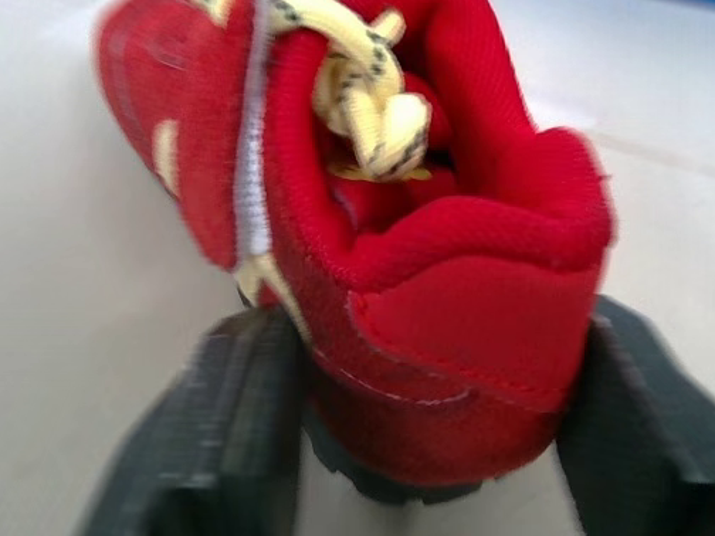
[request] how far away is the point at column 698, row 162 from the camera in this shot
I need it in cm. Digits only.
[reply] 18.9
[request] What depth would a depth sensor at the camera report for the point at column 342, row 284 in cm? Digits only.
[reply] 6.6
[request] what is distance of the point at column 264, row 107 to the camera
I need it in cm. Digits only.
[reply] 7.3
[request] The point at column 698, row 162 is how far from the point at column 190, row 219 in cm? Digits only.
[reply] 17.8
